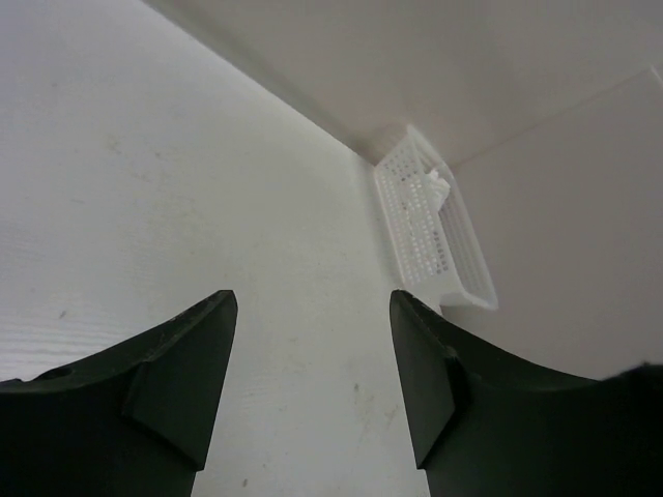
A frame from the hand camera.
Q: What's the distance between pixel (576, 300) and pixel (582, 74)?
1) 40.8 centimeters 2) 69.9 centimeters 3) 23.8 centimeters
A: 1
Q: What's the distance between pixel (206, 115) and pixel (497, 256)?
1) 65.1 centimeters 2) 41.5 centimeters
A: 1
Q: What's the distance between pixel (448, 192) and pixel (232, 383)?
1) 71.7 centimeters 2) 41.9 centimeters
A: 1
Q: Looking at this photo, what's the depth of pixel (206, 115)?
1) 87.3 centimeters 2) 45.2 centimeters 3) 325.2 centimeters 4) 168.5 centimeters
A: 2
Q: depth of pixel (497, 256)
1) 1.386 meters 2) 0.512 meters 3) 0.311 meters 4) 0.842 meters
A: 4
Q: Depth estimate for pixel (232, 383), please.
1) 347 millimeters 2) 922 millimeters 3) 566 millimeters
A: 1
